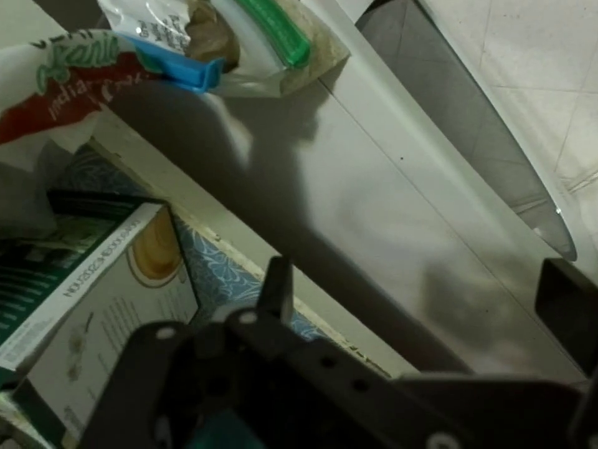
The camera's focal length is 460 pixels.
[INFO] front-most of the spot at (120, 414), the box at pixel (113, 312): The spot at (120, 414).
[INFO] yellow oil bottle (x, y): Yellow oil bottle not visible.
